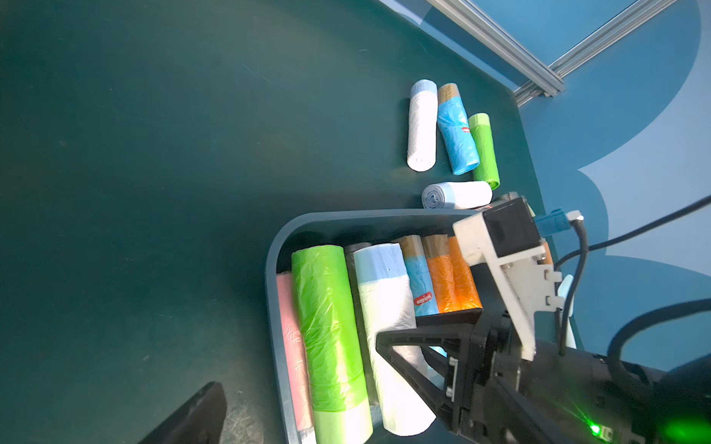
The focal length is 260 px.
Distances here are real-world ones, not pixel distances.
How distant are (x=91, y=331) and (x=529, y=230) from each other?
31.1 centimetres

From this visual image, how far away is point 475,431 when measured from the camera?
0.146 metres

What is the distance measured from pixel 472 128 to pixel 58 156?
0.585 m

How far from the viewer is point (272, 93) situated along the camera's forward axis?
0.326 m

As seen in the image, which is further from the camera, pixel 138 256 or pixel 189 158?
pixel 189 158

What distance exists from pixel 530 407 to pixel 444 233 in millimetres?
334

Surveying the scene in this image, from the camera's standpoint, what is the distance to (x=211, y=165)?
26.3 cm

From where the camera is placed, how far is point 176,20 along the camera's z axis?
28.6cm

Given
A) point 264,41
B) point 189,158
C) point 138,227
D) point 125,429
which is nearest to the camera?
point 125,429

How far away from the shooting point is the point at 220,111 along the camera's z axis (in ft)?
0.932

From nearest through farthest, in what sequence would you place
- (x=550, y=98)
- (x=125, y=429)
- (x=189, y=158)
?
(x=125, y=429), (x=189, y=158), (x=550, y=98)

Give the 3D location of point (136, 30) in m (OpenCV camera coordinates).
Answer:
(-0.214, -0.174, 0.261)

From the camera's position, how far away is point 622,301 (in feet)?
1.915

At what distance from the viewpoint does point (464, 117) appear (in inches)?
18.75

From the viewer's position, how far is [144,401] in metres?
0.186

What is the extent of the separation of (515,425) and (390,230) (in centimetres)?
25.3

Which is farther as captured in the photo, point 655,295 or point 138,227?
point 655,295

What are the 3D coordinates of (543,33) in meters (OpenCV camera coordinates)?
(0.438, -0.408, 0.635)

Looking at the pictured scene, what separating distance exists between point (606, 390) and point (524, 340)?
50 millimetres

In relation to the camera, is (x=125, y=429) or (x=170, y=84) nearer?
(x=125, y=429)

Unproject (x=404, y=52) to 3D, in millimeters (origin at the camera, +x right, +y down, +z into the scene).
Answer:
(93, -301, 514)

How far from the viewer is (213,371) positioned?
0.703 ft

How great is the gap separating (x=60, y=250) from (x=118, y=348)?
8.1 cm
